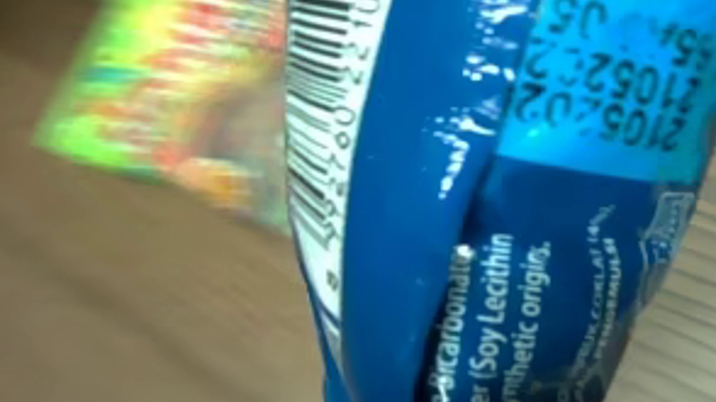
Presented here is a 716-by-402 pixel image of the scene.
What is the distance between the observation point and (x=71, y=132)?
402 millimetres

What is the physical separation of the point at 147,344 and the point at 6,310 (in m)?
0.08

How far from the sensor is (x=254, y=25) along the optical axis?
38.2cm

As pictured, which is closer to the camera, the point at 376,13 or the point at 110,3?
the point at 376,13

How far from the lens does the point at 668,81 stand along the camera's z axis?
6.0cm

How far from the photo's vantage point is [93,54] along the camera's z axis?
1.424 ft

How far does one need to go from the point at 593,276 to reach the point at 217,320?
31.4cm

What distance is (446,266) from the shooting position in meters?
0.06

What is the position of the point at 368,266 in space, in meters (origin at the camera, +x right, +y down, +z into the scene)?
(0.001, 0.006, 0.069)

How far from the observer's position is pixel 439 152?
63 millimetres

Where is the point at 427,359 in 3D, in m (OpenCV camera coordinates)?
(0.006, 0.013, 0.066)

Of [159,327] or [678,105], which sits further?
[159,327]

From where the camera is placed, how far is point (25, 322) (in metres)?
0.39

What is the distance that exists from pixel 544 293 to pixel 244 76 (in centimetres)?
32.1

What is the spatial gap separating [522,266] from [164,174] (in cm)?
32.5

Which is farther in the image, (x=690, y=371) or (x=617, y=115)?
(x=690, y=371)

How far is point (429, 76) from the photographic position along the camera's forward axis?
0.210 feet

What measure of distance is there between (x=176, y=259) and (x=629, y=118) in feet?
1.11

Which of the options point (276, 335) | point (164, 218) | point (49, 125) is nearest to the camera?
point (276, 335)

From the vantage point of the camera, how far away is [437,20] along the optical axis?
63 millimetres

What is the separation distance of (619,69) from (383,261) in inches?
0.99

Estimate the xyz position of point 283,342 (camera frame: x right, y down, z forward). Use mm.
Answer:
(-31, 60, 351)

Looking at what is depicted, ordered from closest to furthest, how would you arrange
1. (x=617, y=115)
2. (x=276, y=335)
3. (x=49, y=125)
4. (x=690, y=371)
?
(x=617, y=115) < (x=690, y=371) < (x=276, y=335) < (x=49, y=125)
